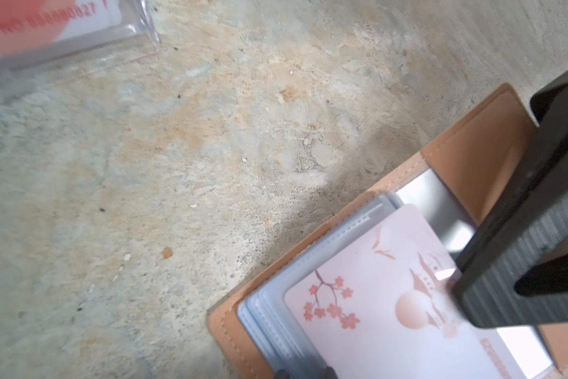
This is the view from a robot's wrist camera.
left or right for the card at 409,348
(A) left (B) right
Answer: (B)
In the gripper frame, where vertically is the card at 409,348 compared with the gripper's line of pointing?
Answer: up 14 mm
